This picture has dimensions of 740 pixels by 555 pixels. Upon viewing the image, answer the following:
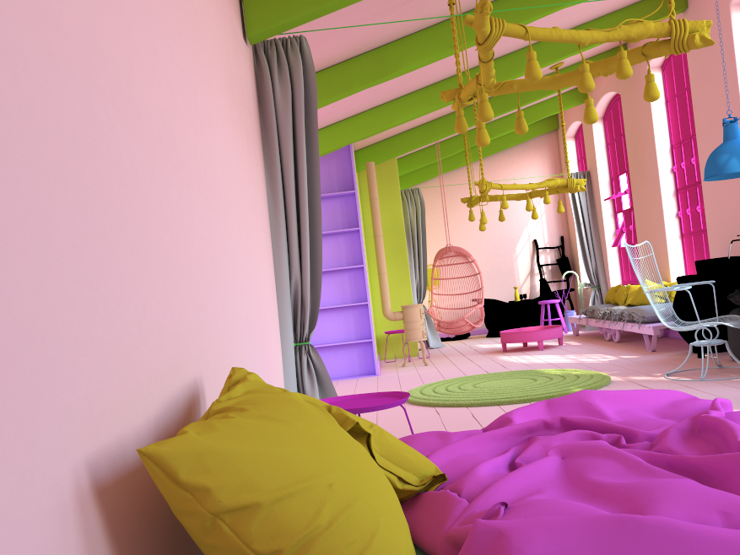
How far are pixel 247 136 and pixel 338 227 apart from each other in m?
5.35

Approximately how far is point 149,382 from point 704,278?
21.7 feet

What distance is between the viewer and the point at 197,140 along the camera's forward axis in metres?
2.95

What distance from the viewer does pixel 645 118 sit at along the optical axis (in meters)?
10.2

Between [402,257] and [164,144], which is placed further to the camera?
[402,257]

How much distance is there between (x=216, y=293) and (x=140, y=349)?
3.34 feet

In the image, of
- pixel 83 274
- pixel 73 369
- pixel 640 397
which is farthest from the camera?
pixel 640 397

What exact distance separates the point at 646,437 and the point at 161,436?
5.54ft

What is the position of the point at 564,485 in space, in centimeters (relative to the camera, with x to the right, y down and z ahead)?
(60, 64, 231)

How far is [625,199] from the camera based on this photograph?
12.6 metres

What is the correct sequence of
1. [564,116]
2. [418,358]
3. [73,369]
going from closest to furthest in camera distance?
[73,369]
[418,358]
[564,116]

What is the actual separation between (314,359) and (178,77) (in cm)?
242

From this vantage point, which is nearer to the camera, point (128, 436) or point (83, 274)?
point (83, 274)

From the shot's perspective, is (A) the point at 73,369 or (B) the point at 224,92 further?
(B) the point at 224,92

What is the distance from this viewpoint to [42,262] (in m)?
1.45

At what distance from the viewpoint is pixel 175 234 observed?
2.46 m

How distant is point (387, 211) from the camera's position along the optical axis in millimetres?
11593

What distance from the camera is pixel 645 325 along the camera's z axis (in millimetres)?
8767

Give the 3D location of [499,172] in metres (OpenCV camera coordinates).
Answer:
(2.54, -2.07, 14.85)

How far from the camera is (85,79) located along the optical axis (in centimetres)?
181

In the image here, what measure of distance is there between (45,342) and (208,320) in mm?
1368

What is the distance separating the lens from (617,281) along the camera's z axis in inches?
494

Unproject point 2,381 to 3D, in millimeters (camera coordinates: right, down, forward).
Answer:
(-617, 175, 1241)
